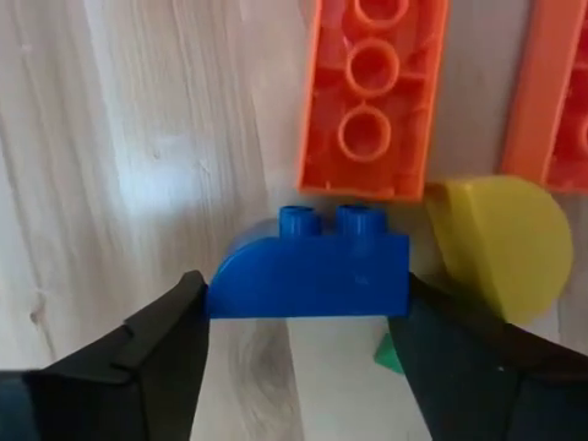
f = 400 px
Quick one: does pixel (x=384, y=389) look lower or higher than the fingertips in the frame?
lower
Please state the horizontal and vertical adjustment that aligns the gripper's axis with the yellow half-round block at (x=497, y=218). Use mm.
45 mm right, 25 mm up
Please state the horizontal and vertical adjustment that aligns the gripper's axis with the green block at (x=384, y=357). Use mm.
29 mm right, 27 mm down
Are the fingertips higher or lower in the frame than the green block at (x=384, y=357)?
higher
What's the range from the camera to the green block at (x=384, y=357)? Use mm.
125 mm
